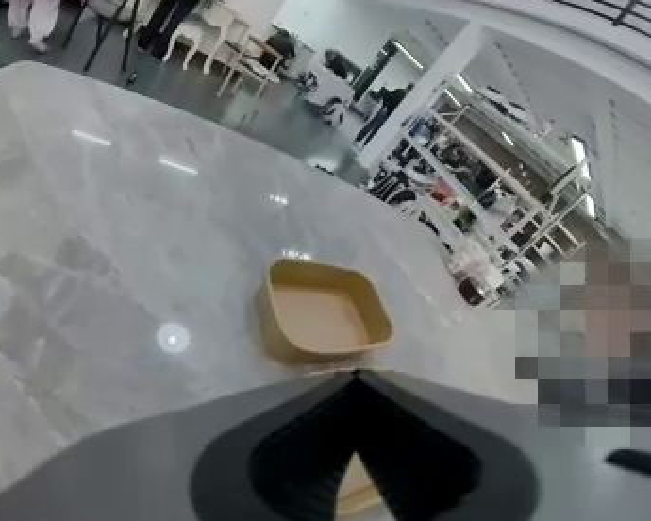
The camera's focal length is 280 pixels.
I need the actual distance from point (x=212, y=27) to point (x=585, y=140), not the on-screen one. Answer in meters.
4.68 m

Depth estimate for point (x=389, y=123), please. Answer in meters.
3.23 m

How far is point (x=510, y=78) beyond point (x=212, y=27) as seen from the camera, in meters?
0.99 m

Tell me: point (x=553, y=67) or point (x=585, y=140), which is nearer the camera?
Point (x=553, y=67)

